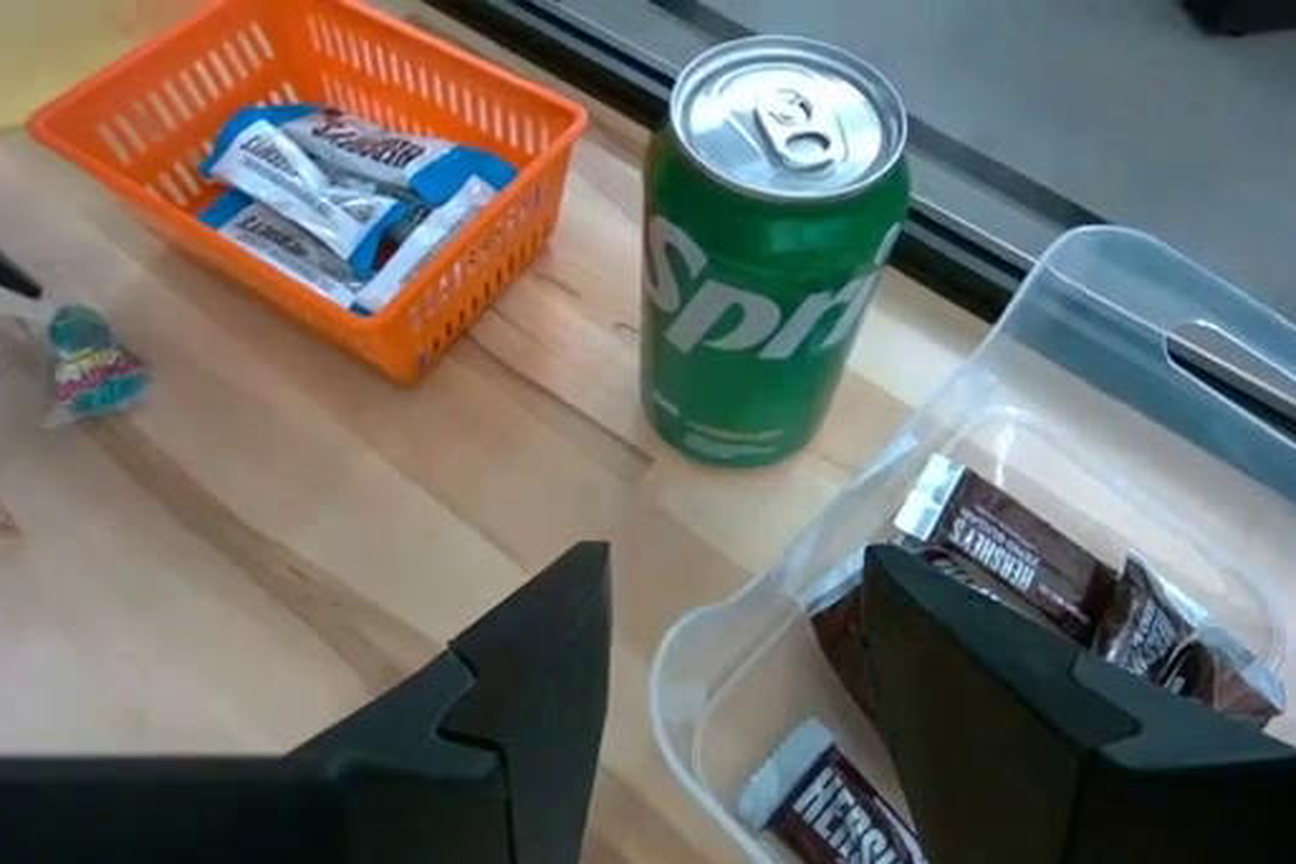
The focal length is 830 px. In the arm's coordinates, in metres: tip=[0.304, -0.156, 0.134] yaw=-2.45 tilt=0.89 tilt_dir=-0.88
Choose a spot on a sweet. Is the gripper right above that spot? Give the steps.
Sweet: at (92, 362)
Spot straight below the gripper: (716, 774)
Offset right in the picture ≈ -0.209 m
Offset up in the picture ≈ 0.127 m
Picture right, in the arm's axes = (cos(yaw), sin(yaw)) = (cos(-2.45), sin(-2.45)) = (-0.770, -0.638)
Picture up, in the arm's axes = (-sin(yaw), cos(yaw)) = (0.638, -0.770)
Move = offset right * picture right + offset up * picture up = -0.209 * (-0.770, -0.638) + 0.127 * (0.638, -0.770) = (0.242, 0.036) m
Target = tip + move = (0.304, -0.156) + (0.242, 0.036) = (0.546, -0.120) m
Distance to move = sqrt(0.242^2 + 0.036^2) = 0.245 m
Lined up (within 0.02 m)? 0.245 >= 0.02, so no
